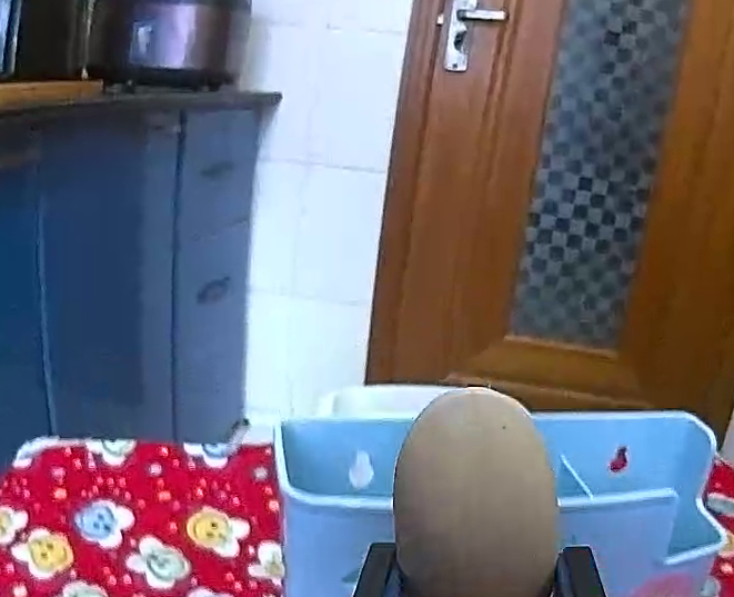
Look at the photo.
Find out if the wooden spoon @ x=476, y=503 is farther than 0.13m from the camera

no

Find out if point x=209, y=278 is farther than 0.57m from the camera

yes

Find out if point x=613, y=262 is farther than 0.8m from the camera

yes

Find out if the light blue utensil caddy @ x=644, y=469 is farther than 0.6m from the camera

no

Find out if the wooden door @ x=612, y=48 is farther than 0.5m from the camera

yes

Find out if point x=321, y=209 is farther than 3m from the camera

no

